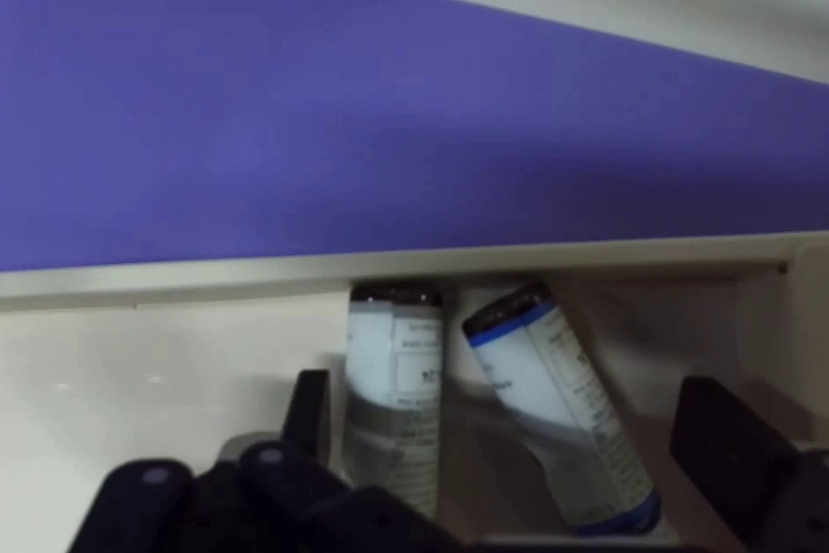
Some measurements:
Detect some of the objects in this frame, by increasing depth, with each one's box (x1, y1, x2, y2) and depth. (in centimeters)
white labeled bottle: [343, 285, 443, 517]; 15.2 cm
white labeled bottle: [462, 284, 661, 535]; 15.2 cm

